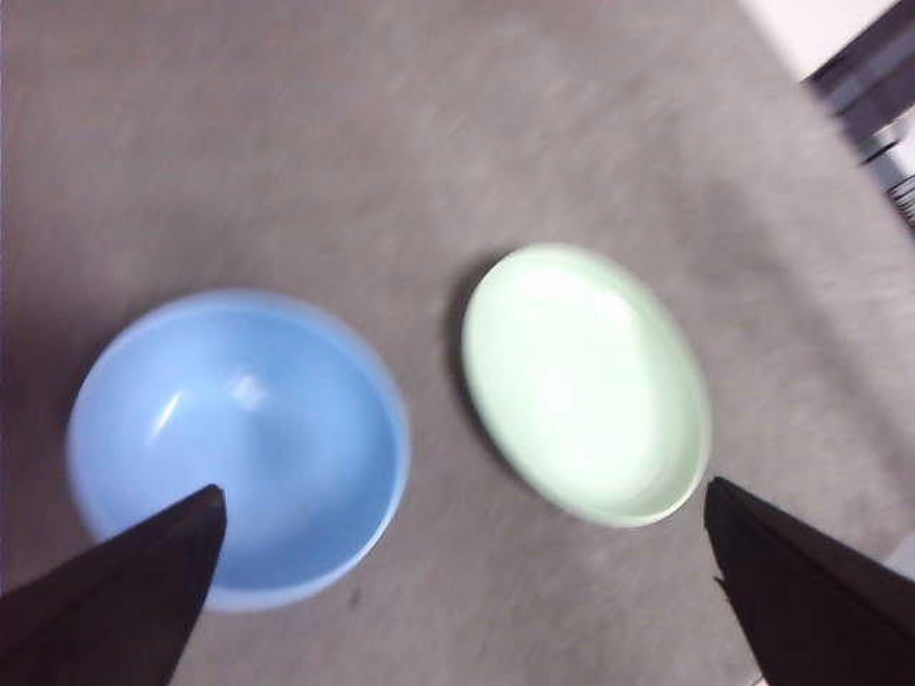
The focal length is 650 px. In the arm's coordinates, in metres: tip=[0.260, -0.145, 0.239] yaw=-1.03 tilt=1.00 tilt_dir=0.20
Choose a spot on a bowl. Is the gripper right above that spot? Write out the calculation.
Bowl: pixel (236, 445)
Where the gripper would land: (239, 648)
Offset right in the picture ≈ -0.019 m
Offset up in the picture ≈ 0.093 m
Picture right, in the arm's axes = (cos(yaw), sin(yaw)) = (cos(-1.03), sin(-1.03)) = (0.515, -0.857)
Picture up, in the arm's axes = (-sin(yaw), cos(yaw)) = (0.857, 0.515)
Move = offset right × picture right + offset up × picture up = -0.019 × (0.515, -0.857) + 0.093 × (0.857, 0.515) = (0.070, 0.064) m
Goal = tip + move = (0.260, -0.145) + (0.070, 0.064) = (0.330, -0.081) m
Length of the move = √(0.070² + 0.064²) = 0.095 m
Lined up (within 0.02 m)? 0.095 ≥ 0.02, so no
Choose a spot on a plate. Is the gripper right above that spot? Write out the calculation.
Plate: pixel (586, 378)
Where the gripper would land: (239, 648)
Offset right in the picture ≈ 0.203 m
Offset up in the picture ≈ 0.183 m
Picture right, in the arm's axes = (cos(yaw), sin(yaw)) = (cos(-1.03), sin(-1.03)) = (0.515, -0.857)
Picture up, in the arm's axes = (-sin(yaw), cos(yaw)) = (0.857, 0.515)
Move = offset right × picture right + offset up × picture up = 0.203 × (0.515, -0.857) + 0.183 × (0.857, 0.515) = (0.261, -0.080) m
Goal = tip + move = (0.260, -0.145) + (0.261, -0.080) = (0.521, -0.225) m
Length of the move = √(0.261² + (-0.080)²) = 0.273 m
Lined up (within 0.02 m)? 0.273 ≥ 0.02, so no
